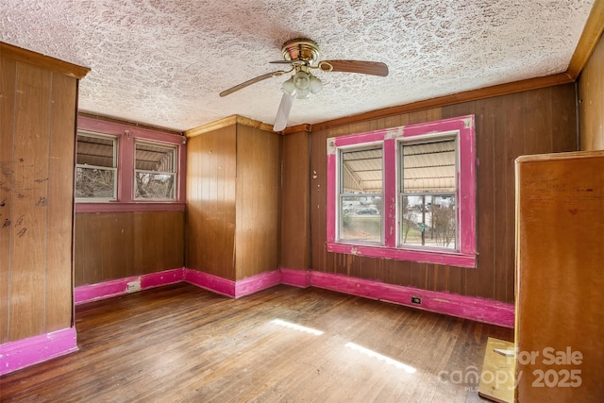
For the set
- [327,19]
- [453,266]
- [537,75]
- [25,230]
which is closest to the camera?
[327,19]

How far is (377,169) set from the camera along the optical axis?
13.5 ft

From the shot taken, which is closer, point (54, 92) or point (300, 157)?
point (54, 92)

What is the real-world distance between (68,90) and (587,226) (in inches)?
152

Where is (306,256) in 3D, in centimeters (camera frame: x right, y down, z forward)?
(7, 89, 457)

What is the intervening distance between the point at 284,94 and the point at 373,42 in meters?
0.81

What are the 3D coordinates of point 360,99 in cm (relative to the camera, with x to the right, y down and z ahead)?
(71, -125, 345)

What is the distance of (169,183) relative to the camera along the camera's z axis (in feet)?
16.1

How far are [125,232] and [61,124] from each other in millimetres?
2148

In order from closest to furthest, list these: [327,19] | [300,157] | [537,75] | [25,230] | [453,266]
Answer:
[327,19] < [25,230] < [537,75] < [453,266] < [300,157]

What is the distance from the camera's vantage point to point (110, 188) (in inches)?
166

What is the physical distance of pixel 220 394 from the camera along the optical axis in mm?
1988

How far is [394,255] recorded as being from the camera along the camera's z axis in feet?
12.4

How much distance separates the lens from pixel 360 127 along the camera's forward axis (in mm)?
4148

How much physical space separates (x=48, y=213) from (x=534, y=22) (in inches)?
162

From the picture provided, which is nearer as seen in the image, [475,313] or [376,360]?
[376,360]

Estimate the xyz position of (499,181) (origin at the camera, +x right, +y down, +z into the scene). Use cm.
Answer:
(217, -22, 310)

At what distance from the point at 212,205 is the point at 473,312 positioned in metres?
3.79

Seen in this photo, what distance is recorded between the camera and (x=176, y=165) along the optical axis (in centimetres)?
494

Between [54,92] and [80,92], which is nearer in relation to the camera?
[54,92]

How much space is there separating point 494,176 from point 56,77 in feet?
14.6

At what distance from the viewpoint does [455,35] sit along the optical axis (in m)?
2.12

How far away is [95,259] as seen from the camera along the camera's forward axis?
3959 millimetres
